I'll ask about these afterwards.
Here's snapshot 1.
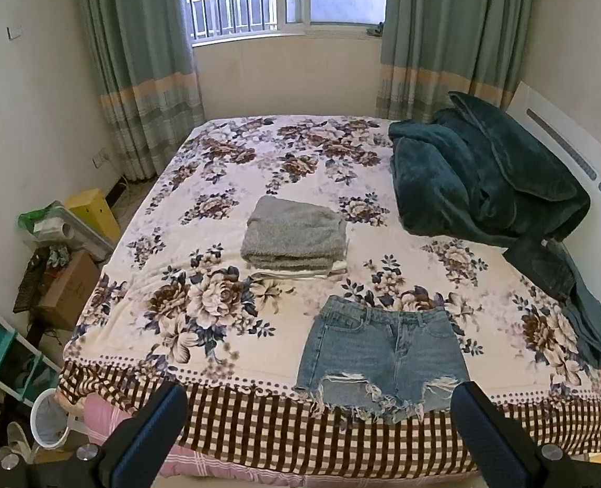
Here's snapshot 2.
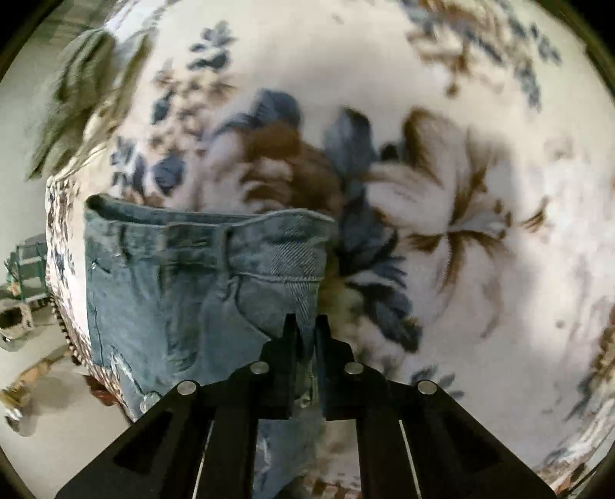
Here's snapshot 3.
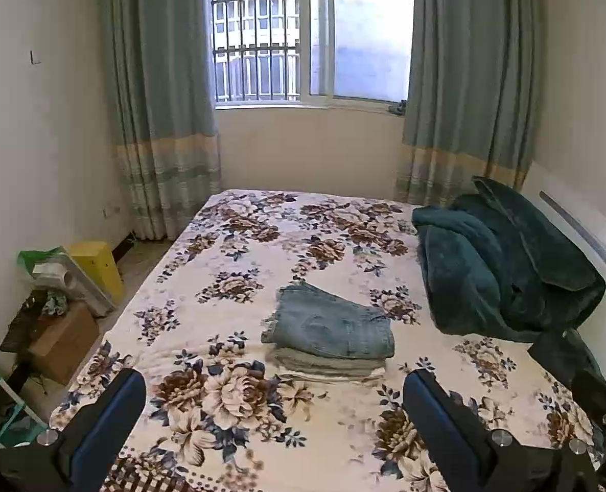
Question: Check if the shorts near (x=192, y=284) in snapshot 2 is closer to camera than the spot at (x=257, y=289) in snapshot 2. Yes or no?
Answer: no

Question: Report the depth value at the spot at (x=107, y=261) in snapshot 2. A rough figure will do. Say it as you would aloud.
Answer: twenty centimetres

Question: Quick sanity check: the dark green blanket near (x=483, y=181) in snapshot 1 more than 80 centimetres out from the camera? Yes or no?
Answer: yes

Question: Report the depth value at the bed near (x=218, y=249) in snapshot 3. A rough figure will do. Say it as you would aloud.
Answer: one hundred thirty-eight centimetres

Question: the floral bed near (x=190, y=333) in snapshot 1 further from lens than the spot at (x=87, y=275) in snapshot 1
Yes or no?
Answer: no

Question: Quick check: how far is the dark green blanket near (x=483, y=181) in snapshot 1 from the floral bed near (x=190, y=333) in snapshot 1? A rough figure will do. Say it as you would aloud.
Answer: one hundred fourteen centimetres

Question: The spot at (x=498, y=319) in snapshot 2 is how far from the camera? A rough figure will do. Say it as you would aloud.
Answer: eleven centimetres

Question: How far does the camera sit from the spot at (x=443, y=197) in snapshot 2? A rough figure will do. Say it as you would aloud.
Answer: eleven centimetres

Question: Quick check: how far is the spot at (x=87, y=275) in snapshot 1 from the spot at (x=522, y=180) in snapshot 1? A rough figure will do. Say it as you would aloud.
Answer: two hundred twenty-one centimetres

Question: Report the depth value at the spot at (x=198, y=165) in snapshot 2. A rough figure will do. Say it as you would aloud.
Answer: sixteen centimetres

